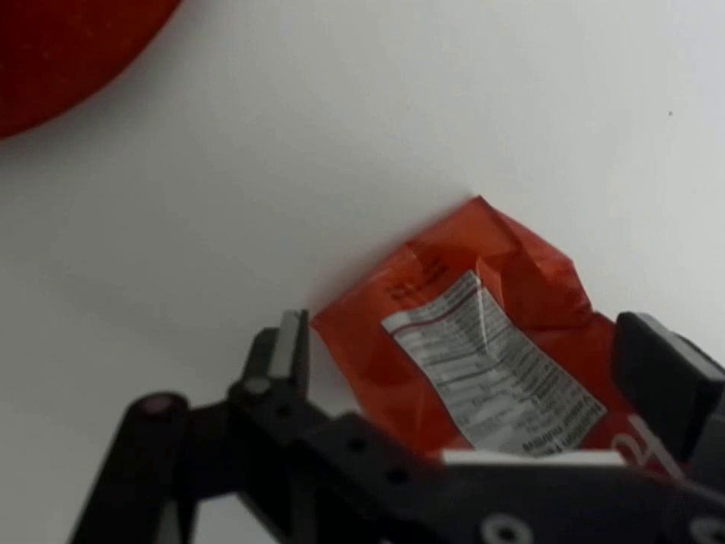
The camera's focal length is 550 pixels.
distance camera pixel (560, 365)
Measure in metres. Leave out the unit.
0.203

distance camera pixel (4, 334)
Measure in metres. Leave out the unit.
0.246

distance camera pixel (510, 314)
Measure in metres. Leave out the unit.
0.219

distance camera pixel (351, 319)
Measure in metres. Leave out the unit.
0.241

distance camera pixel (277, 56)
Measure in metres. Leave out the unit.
0.221

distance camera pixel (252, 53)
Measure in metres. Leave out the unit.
0.219

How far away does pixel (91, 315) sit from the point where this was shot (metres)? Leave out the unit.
0.250

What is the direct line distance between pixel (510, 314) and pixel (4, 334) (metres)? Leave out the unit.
0.221

